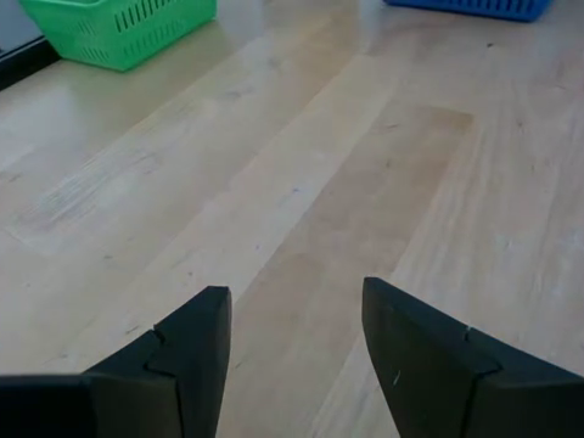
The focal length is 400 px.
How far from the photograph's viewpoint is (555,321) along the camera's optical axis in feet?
0.447

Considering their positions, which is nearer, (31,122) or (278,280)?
(278,280)

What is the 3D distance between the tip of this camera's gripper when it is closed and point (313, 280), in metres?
0.046

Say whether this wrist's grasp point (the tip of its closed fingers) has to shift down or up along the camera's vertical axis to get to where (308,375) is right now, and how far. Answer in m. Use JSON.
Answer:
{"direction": "down", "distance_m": 0.031}

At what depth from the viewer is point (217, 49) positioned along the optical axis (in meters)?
0.320

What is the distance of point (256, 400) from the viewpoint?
0.406 ft

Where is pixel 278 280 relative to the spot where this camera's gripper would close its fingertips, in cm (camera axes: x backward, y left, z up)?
(-4.6, 0.6, -0.4)

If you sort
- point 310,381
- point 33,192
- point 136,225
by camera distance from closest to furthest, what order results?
point 310,381
point 136,225
point 33,192

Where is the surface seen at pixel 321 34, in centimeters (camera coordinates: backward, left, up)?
(-32.0, -2.3, 14.8)

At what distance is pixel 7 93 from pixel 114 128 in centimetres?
13.7

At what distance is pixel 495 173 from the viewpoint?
0.621ft

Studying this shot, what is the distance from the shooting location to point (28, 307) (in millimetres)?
155

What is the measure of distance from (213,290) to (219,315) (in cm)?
1.3

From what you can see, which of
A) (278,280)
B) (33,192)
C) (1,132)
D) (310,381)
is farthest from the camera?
(1,132)

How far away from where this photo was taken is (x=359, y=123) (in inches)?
8.97

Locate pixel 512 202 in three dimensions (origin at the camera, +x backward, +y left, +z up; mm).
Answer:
(-176, -94, 7)

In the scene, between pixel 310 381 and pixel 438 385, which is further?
pixel 310 381

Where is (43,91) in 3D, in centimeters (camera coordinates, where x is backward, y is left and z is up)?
(-29.8, 19.9, 10.2)

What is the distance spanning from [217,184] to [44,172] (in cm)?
11.1

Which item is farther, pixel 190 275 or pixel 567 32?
pixel 567 32

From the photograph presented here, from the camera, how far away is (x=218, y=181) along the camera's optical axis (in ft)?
0.661

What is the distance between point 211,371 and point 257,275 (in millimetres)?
81

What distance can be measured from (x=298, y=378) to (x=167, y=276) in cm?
6.9

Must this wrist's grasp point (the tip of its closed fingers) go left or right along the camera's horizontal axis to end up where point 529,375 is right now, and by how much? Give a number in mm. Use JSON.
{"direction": "right", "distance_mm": 35}

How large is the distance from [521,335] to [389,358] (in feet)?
0.226

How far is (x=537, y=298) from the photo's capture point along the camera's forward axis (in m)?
0.143

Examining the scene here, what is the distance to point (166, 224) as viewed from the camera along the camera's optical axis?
183 mm
